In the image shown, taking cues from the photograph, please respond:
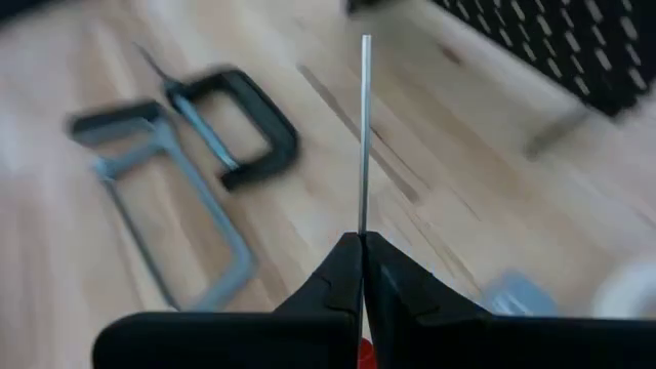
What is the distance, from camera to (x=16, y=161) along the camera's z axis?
33.9cm

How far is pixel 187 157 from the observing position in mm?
314

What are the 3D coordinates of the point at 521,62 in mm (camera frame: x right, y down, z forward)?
(174, -114, 299)

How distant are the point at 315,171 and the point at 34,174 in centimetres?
28.5

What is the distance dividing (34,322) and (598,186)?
1.513ft

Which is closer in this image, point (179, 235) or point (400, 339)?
point (400, 339)

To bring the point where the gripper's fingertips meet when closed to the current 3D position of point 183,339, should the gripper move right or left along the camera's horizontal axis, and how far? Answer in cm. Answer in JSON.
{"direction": "left", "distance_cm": 2.6}

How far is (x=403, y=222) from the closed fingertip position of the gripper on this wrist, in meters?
0.163

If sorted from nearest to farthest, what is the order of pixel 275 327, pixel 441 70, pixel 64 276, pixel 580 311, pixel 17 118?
pixel 275 327, pixel 580 311, pixel 64 276, pixel 441 70, pixel 17 118

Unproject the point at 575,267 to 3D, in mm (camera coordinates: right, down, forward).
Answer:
(177, 57, 236)

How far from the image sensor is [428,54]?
34.3cm

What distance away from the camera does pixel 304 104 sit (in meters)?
0.331

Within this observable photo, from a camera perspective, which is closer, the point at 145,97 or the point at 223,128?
the point at 223,128

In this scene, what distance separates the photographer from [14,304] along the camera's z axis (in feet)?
0.883

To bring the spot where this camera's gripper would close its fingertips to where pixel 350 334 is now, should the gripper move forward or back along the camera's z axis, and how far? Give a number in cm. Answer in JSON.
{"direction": "back", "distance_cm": 7.4}

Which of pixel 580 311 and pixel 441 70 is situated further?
pixel 441 70

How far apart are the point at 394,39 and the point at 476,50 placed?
85mm

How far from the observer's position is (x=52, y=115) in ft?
1.193

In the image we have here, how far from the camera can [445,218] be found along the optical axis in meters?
0.263

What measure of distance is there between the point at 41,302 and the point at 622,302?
17.19 inches

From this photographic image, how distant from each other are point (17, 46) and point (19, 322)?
36.9cm

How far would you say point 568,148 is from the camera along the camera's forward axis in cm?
27.8

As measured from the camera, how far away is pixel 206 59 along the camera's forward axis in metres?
0.376

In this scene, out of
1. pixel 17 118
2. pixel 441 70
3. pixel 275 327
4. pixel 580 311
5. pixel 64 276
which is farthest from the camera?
pixel 17 118

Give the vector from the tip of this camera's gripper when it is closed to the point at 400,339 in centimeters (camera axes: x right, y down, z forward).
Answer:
(0.3, 1.2, -4.4)

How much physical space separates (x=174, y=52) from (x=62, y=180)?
0.606 feet

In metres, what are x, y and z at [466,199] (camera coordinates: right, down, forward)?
(0.111, 0.010, 0.268)
